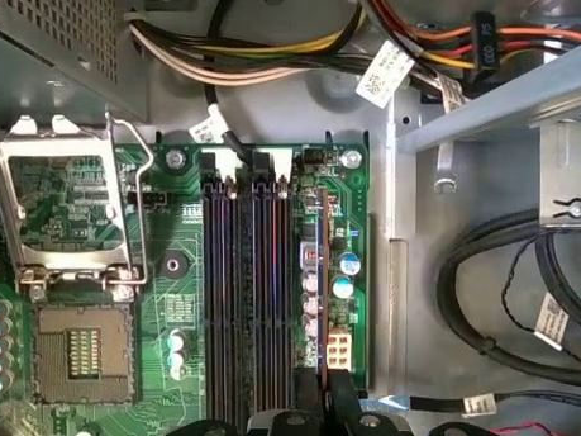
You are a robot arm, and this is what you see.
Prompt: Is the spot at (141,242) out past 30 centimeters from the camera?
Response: No

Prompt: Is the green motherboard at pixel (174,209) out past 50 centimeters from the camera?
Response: No

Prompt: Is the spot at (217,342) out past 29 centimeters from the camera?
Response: No

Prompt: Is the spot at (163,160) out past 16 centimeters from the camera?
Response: Yes

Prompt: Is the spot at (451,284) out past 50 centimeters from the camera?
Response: No

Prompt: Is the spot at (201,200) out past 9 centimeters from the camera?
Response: Yes

